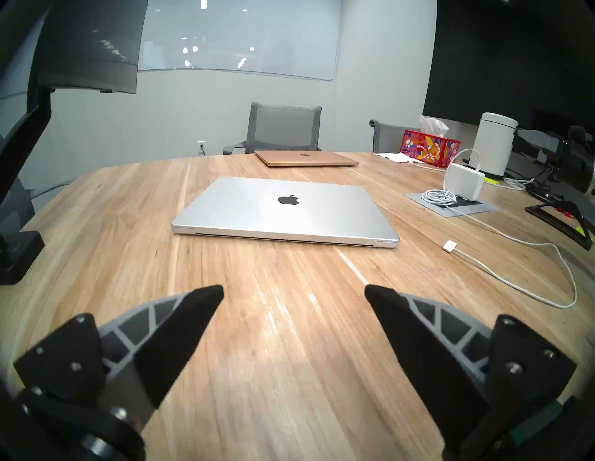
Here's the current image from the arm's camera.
The depth of the point at (355, 27) minus the depth of the white power brick near (463, 181) comes out to 5 ft.
In this image, the depth of the point at (198, 33) is roughly 6 ft.
The distance from the camera to the point at (272, 89) is 7 ft.
The camera sees the point at (494, 95) at a depth of 3 ft.
The distance separating the white power brick near (463, 181) and the point at (312, 413) is roughly 2 ft.
The range from the camera to the point at (100, 156) is 6 ft.
